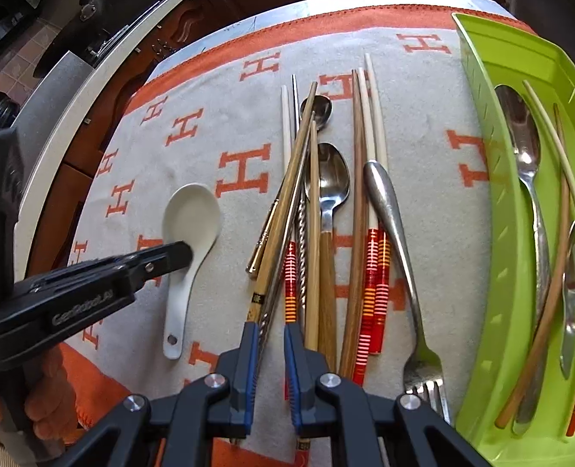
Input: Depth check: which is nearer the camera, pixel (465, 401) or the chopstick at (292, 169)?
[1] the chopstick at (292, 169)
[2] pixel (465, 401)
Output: [2] pixel (465, 401)
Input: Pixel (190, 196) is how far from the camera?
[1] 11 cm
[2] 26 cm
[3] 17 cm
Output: [3] 17 cm
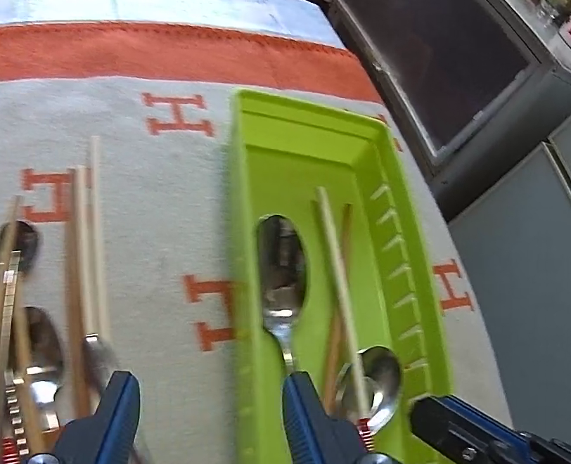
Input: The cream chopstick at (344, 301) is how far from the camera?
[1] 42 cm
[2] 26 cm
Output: [2] 26 cm
